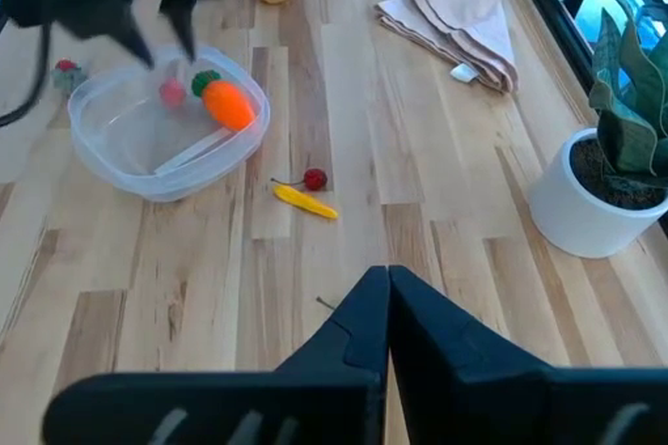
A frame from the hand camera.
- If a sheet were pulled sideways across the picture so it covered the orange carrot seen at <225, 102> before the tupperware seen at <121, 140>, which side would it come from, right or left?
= right
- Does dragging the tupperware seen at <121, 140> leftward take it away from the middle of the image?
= yes
